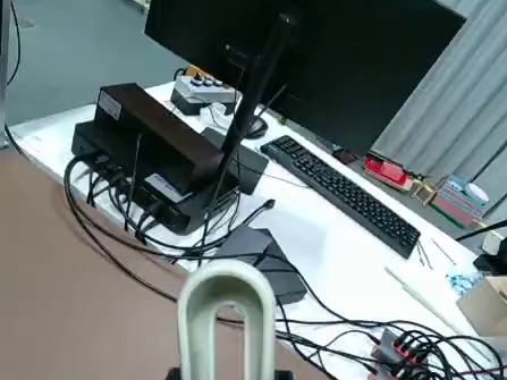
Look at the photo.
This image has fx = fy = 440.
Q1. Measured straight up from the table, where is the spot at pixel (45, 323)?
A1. 0.00 metres

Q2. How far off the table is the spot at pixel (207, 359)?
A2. 0.38 metres

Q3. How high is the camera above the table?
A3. 0.50 metres

